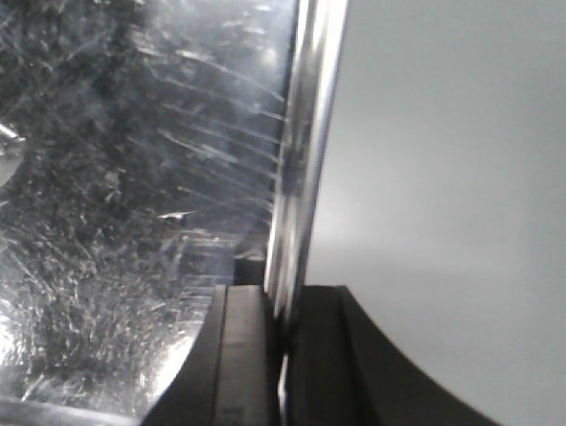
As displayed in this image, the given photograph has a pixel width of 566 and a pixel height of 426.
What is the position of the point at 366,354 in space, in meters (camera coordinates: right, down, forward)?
(0.014, 0.024, 0.083)

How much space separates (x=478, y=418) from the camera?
2.57 inches

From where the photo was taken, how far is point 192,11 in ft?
0.422

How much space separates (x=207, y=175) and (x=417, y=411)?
0.087m

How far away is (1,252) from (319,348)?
0.104 meters

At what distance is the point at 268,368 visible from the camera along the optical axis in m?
0.083

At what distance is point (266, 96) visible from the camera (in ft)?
0.428

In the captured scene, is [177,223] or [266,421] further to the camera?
[177,223]

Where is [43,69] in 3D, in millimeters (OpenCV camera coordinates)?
(-68, -41, 134)

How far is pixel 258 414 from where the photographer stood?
7.4 cm

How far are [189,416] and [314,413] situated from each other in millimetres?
19

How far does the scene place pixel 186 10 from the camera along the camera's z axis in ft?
0.422

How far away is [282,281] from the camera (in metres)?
0.114

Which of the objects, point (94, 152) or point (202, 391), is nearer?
point (202, 391)

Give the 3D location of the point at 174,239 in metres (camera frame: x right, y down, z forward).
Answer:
(-0.031, 0.008, 0.137)

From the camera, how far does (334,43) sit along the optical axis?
0.302 meters

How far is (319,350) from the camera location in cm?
8.8

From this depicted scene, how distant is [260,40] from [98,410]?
0.122 m

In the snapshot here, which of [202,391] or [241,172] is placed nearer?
[202,391]

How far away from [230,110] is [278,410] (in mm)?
82

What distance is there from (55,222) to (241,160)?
0.057 metres
